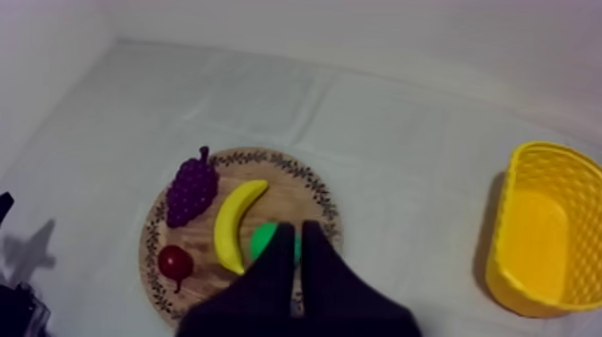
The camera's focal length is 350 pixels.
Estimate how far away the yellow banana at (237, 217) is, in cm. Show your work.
Actual span ≈ 12.7 cm
Edge pixels: (223, 267), (248, 181)
Span in the image = √((248 − 223)² + (267 − 181)²) = 90 px
Distance from the camera = focal length × actual span ÷ span in the image = 350 × 12.7 ÷ 90 = 49.4 cm
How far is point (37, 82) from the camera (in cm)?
65.1
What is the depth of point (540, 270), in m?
0.399
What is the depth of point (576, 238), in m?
0.397
